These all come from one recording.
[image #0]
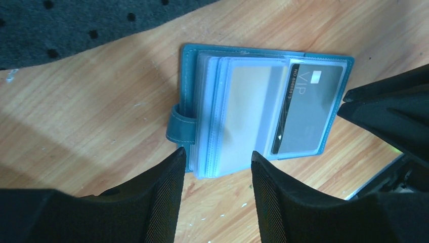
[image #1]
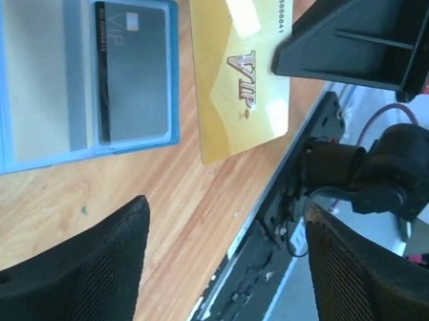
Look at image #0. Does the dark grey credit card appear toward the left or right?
right
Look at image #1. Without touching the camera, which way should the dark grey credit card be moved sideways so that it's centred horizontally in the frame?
right
